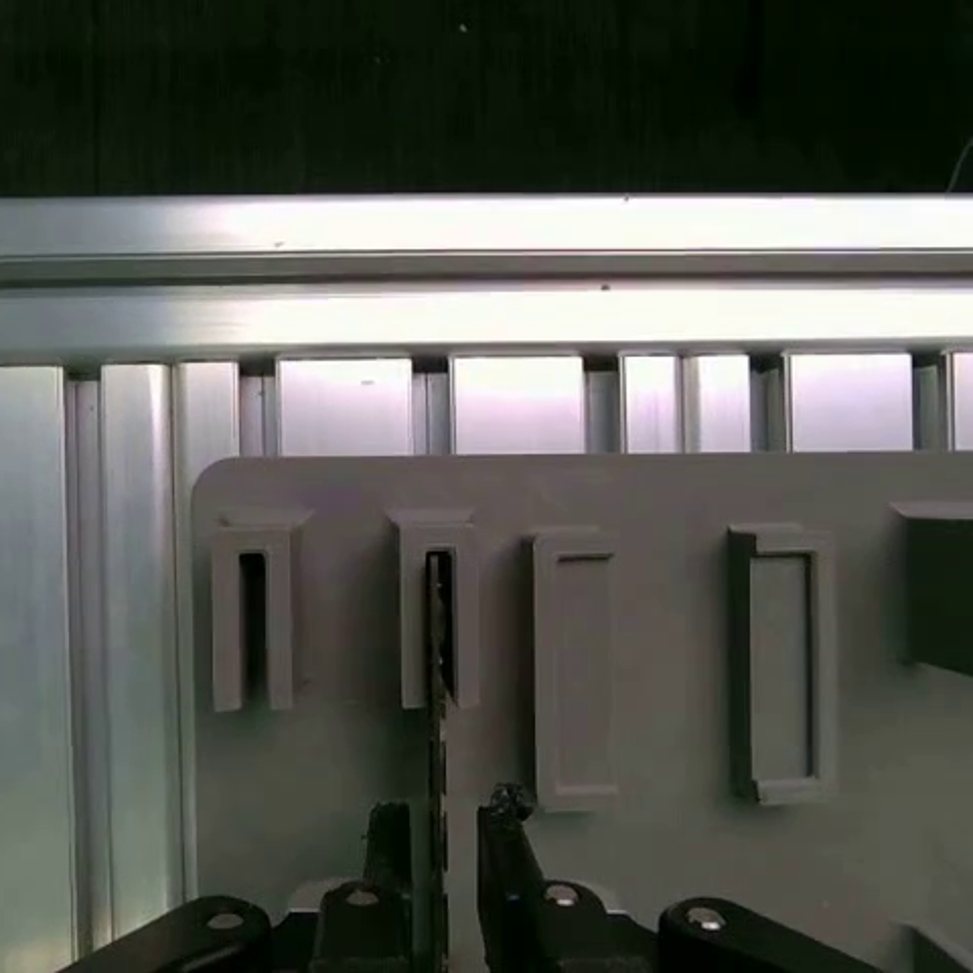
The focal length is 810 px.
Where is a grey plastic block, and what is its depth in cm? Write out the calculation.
Location: (783, 649)
Edge pixels: (782, 526), (782, 803)
Size in the image = 803 - 526 = 277 px
Real size ≈ 5.9 cm
Distance from the camera = focal length * real size / size in the image = 810 * 5.9 / 277 = 17.3 cm
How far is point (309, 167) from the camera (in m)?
0.969
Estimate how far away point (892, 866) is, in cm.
18.3
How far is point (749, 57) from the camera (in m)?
1.009
